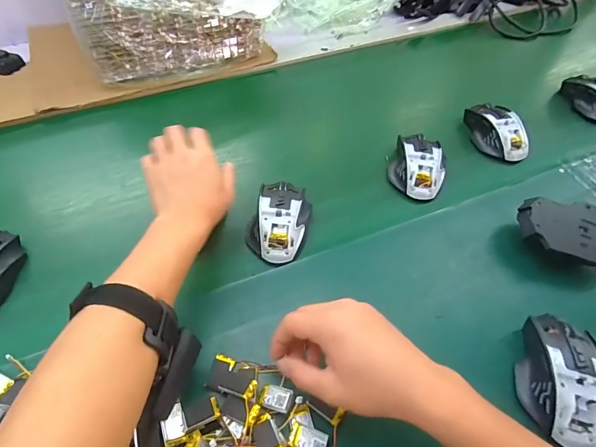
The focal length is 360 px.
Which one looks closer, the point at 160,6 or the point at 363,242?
the point at 363,242

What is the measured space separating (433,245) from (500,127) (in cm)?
23.5

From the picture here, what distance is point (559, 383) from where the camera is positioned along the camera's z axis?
350mm

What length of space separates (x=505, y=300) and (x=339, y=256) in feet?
0.615

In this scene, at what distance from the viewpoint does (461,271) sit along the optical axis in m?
0.456

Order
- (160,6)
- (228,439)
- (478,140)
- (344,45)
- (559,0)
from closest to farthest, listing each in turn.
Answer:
(228,439) → (160,6) → (478,140) → (344,45) → (559,0)

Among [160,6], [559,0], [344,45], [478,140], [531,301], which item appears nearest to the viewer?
[531,301]

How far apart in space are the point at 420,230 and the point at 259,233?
207 mm

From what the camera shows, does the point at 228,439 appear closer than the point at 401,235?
Yes

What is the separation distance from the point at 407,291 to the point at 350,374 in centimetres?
19.4

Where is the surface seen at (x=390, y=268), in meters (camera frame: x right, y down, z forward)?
(0.108, 0.054, 0.450)

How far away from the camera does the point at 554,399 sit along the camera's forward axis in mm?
348

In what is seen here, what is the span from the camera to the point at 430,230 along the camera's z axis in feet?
1.581

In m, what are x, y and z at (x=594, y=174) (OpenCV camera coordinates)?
(0.416, -0.070, 0.557)

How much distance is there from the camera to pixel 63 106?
561 mm

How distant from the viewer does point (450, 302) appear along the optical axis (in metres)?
0.432

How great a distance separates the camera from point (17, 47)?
66.2 cm

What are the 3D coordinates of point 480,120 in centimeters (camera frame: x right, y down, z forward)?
(27.8, -16.0, 58.7)

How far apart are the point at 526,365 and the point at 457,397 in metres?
0.165

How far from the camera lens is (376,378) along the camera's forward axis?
0.261 m

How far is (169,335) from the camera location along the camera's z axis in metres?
0.257

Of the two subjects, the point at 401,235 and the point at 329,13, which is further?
the point at 329,13

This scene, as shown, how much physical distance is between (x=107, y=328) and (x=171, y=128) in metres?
0.251
